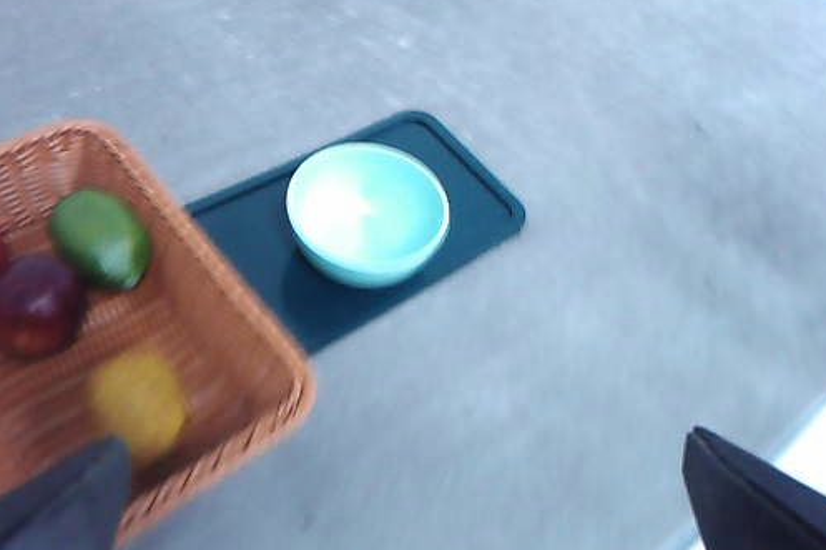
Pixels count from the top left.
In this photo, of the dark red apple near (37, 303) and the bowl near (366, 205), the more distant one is the bowl.
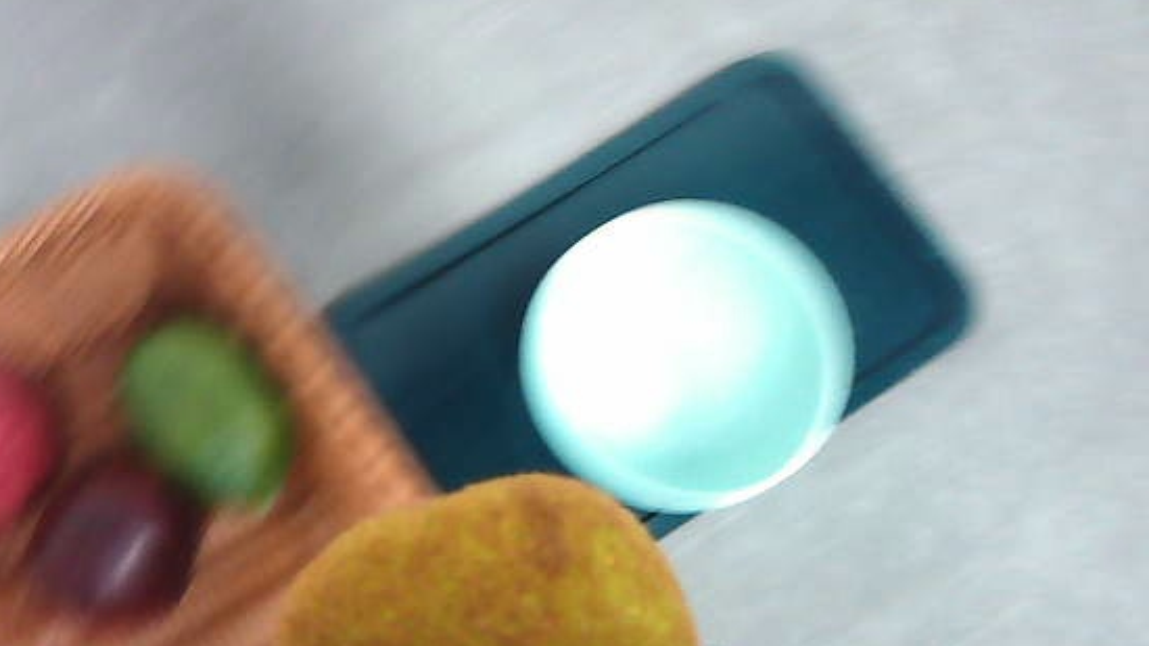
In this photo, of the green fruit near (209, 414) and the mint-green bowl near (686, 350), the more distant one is the mint-green bowl.
